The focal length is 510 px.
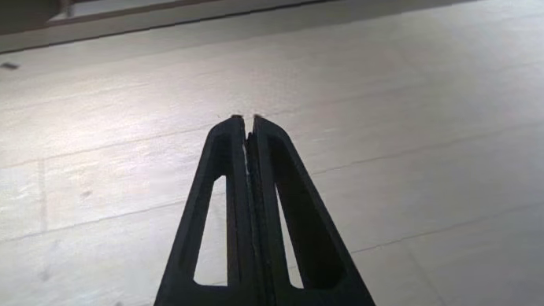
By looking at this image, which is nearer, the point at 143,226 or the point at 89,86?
the point at 143,226

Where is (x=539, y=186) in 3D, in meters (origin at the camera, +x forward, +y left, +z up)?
(1.073, -0.515, -0.065)

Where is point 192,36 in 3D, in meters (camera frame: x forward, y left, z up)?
(1.383, 0.219, 0.319)

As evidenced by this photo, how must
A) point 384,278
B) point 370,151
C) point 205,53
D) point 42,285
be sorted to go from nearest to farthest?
point 42,285 → point 384,278 → point 370,151 → point 205,53

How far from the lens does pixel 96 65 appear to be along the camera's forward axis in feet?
4.133

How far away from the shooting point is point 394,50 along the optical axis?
1.394 m

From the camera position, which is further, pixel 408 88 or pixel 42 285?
pixel 408 88

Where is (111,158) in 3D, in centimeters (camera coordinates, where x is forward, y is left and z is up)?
(103.2, 33.5, -1.1)

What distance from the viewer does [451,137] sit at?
115.6cm

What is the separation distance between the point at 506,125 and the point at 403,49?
0.337m

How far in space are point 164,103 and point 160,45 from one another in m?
0.248

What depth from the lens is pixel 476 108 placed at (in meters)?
1.231

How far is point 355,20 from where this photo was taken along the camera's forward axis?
1491 mm

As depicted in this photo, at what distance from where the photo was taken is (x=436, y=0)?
159.6 cm

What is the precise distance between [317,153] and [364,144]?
10.6 centimetres

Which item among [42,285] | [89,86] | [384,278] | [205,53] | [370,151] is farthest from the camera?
[205,53]

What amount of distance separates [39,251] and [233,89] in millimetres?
586

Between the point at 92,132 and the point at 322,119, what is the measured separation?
0.511 meters

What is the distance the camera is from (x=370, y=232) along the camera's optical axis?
951 mm

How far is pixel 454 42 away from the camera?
143.5cm

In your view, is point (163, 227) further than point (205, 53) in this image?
No

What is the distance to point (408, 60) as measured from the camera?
1.361m

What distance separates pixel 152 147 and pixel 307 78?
435 mm
